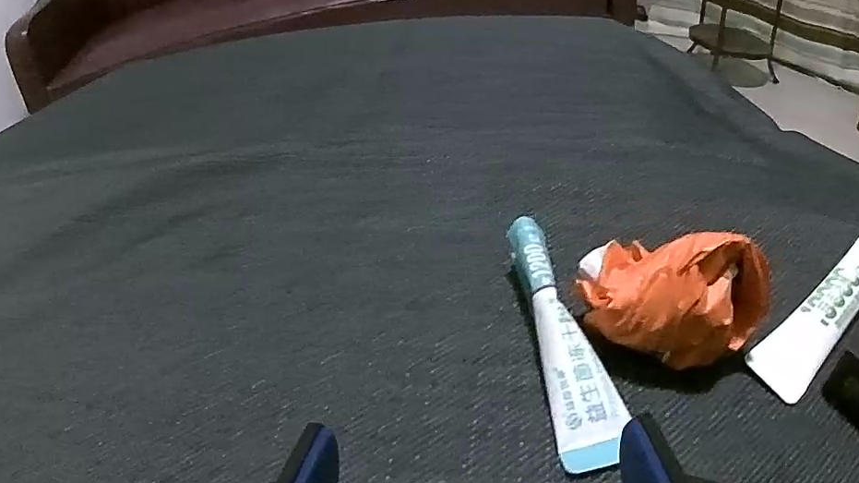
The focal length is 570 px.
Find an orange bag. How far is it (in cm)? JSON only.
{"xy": [687, 302], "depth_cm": 15.6}
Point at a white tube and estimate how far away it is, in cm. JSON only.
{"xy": [790, 356], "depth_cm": 16.8}
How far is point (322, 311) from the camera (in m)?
0.191
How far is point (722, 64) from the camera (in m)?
1.595
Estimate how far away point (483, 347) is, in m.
0.179
